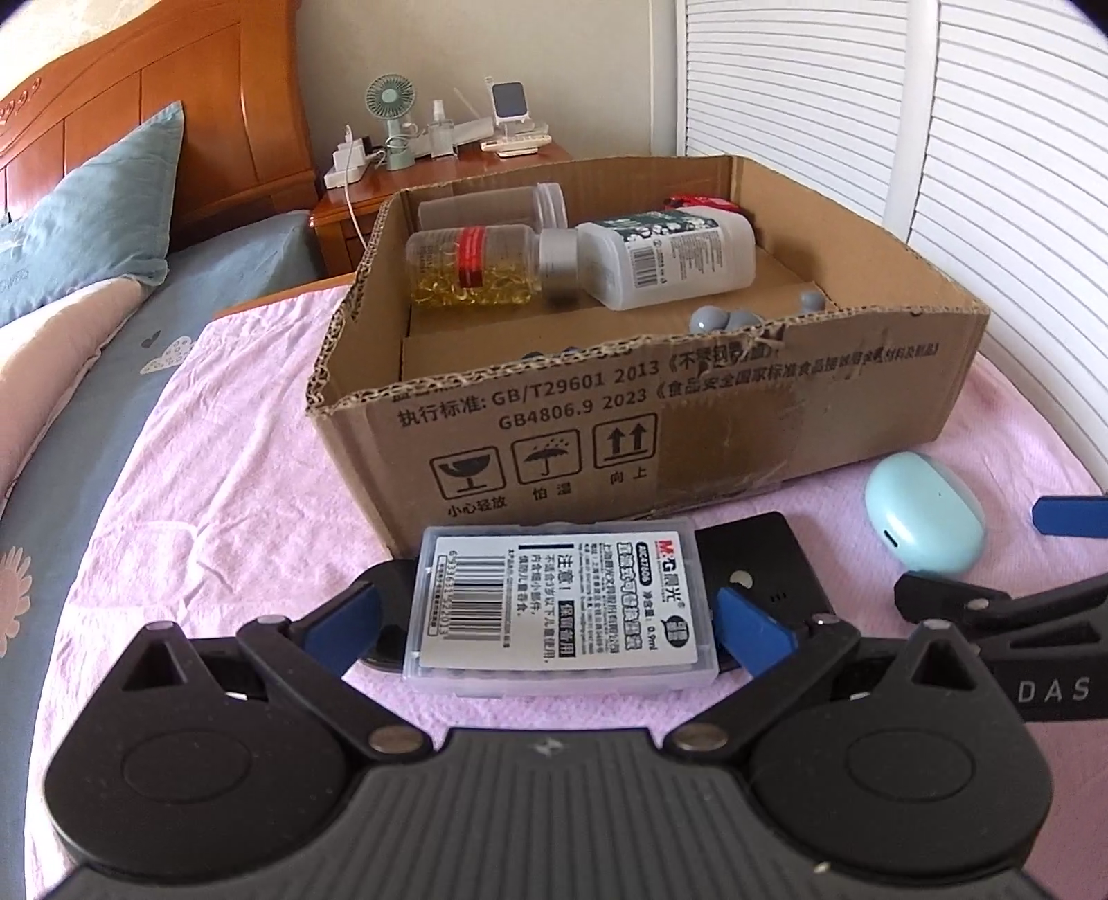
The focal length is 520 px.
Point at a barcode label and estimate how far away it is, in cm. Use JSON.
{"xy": [565, 610], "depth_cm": 14.2}
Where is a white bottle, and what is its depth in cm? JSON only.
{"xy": [672, 260], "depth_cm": 23.7}
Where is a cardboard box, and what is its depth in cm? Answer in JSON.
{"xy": [693, 430], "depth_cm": 15.9}
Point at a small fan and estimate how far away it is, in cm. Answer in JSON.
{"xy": [392, 122], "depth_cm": 83.4}
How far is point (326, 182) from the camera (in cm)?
83.9
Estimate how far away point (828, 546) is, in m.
0.175
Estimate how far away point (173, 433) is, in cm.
25.7
